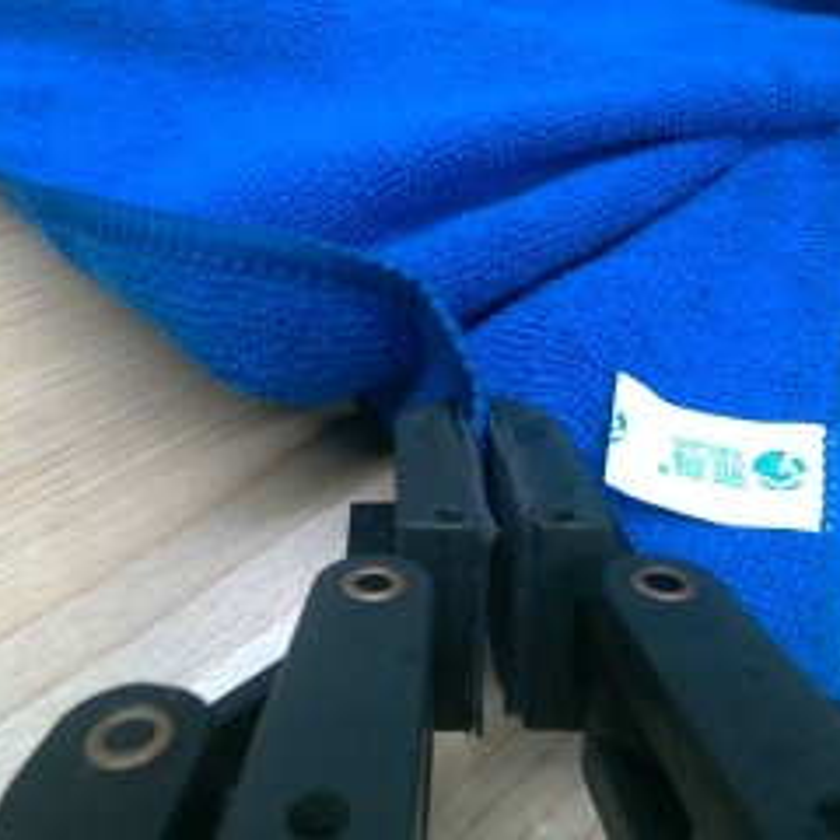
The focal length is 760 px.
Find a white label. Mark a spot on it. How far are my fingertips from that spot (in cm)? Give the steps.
Where the fingertips would meet: pixel (458, 470), depth ~ 11.4 cm
White label: pixel (715, 453), depth ~ 11.0 cm
Forward = object depth - fingertip depth = 11.0 - 11.4 = -0.4 cm
Right of the fingertips ~ 3.7 cm
Down from the fingertips ~ -0.3 cm
Straight-line distance = sqrt(forward**2 + right**2 + down**2) = sqrt((-0.4)**2 + 3.7**2 + (-0.3)**2) = 3.7 cm
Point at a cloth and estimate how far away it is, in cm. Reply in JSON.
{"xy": [383, 225], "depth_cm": 13.1}
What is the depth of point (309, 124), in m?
0.152
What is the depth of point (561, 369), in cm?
11.7
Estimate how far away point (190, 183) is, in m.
0.140
